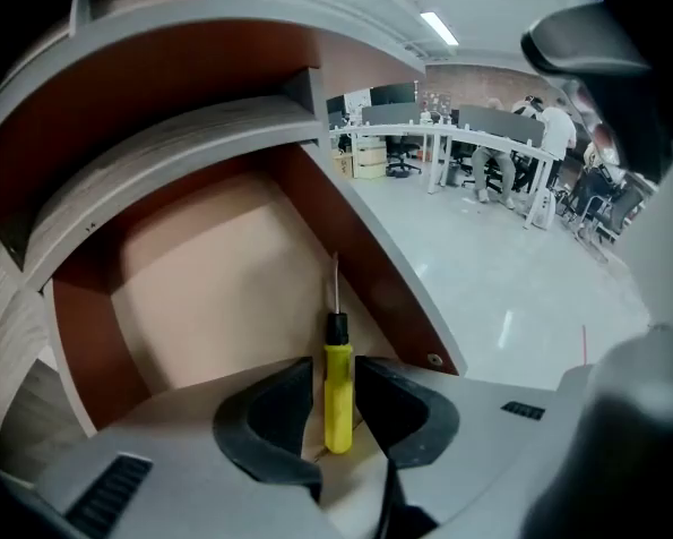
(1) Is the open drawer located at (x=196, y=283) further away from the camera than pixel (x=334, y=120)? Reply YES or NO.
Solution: NO
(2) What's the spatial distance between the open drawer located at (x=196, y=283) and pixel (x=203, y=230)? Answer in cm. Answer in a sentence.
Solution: That's roughly 4.3 centimeters.
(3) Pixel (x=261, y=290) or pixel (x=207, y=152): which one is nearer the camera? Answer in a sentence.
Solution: The closer one is pixel (x=207, y=152).
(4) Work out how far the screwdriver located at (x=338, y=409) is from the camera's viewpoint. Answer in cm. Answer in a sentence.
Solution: Its depth is about 10.8 centimeters.
